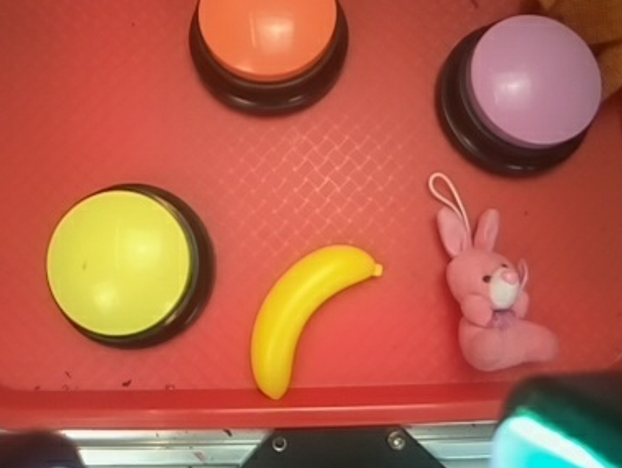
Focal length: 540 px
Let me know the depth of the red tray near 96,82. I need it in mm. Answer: About 330 millimeters
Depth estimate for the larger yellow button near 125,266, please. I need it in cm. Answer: About 27.2 centimeters
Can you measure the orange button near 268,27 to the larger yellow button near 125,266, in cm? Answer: About 15.0 centimeters
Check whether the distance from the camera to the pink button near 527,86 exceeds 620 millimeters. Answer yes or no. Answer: No
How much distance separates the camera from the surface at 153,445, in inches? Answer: About 12.1 inches
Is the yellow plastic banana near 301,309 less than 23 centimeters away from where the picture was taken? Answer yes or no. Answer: No
